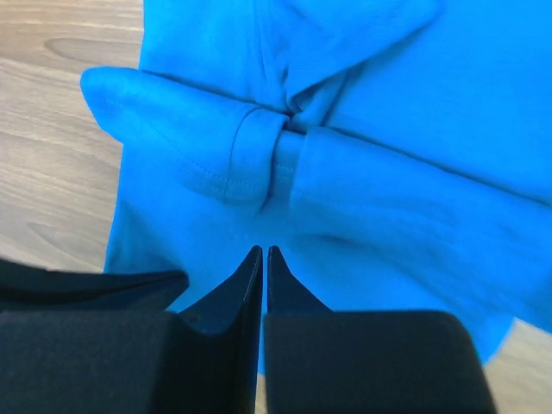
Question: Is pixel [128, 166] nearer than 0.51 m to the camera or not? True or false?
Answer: true

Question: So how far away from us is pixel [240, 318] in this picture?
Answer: From the lens, pixel [240, 318] is about 0.072 m away.

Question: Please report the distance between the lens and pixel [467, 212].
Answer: In this image, the depth of pixel [467, 212] is roughly 0.124 m.

